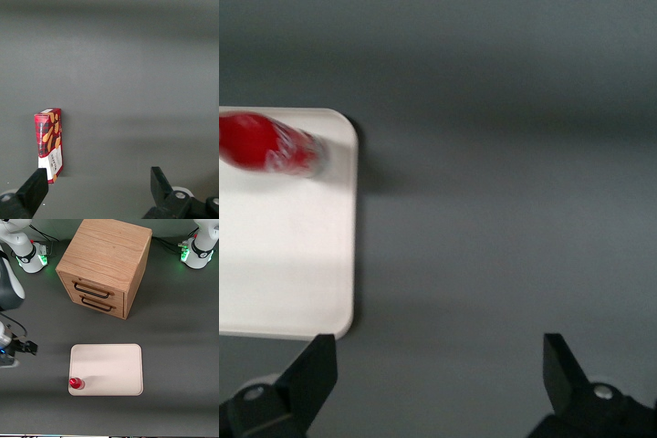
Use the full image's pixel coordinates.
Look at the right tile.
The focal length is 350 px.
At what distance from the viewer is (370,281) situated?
0.429m

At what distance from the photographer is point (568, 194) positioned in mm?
403

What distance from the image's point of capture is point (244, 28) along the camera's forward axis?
1.407 feet

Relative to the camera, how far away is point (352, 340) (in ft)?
1.422

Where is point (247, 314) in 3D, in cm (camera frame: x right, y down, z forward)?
(-23.4, 11.8, 44.3)

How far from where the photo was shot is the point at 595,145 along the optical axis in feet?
1.307

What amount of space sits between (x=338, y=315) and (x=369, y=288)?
0.050 metres

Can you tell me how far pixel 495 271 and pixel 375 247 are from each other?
14.6cm

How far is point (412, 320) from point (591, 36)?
0.395 meters

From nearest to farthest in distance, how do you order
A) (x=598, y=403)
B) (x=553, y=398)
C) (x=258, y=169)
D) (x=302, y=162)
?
(x=598, y=403) → (x=553, y=398) → (x=258, y=169) → (x=302, y=162)

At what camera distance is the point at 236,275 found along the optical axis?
0.442 metres

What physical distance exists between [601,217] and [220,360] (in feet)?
1.633

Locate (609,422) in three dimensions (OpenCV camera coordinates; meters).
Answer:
(0.041, 0.049, 0.080)

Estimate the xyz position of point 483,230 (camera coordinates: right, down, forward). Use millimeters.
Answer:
(54, 13, 414)

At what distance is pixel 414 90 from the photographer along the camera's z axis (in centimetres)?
41.4

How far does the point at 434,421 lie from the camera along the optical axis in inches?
16.89

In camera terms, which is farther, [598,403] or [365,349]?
[365,349]

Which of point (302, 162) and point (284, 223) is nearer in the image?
point (302, 162)

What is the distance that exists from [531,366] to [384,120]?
0.342m

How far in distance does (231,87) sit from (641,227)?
1.691 ft

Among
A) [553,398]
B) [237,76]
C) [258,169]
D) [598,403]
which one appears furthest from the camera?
[237,76]

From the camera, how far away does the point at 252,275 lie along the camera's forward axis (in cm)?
44.1

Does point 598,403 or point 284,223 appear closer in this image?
point 598,403
